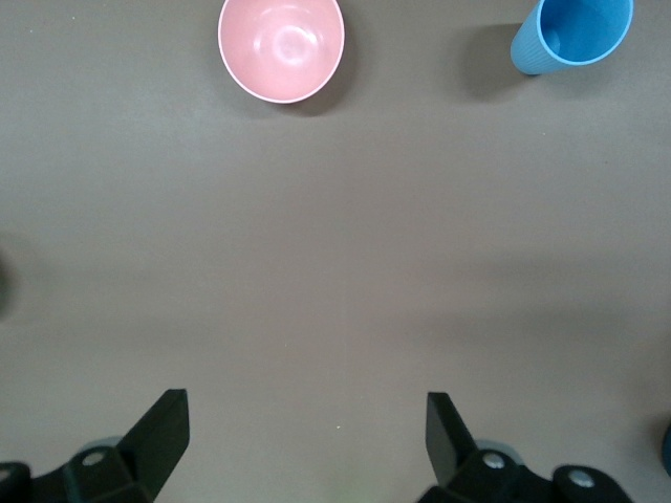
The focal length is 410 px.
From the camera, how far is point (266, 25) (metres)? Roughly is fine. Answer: Around 0.46 m.
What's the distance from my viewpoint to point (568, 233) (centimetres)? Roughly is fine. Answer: The depth is 51 cm.
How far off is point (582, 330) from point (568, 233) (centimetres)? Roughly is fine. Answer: My estimate is 13 cm.
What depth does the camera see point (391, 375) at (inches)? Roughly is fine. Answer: It's roughly 22 in from the lens.
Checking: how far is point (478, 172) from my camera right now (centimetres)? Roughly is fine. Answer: It's roughly 50 cm from the lens.
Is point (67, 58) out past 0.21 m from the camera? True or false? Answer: True
